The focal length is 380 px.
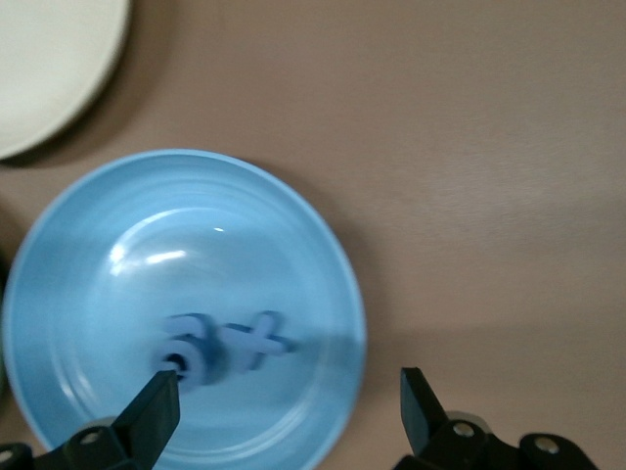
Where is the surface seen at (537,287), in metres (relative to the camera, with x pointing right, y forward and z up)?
(0.124, 0.210, -0.028)

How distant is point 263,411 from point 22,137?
0.699ft

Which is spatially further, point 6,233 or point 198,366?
point 6,233

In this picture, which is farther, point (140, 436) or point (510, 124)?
point (510, 124)

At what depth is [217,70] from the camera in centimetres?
22.2

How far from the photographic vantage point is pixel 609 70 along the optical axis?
203 millimetres

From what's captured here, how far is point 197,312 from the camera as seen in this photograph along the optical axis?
0.730ft

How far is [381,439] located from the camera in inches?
8.65

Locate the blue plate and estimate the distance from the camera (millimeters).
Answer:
[196, 225], 220 millimeters

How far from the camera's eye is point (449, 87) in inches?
8.30

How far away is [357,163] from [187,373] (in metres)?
0.15

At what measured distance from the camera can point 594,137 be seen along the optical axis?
8.06 inches

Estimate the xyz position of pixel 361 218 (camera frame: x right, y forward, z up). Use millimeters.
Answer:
(27, 217, 10)

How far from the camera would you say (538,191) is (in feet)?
0.68

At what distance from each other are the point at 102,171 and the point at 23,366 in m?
0.12

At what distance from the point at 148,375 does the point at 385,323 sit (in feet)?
0.48

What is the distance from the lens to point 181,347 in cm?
20.8

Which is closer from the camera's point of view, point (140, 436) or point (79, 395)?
point (140, 436)
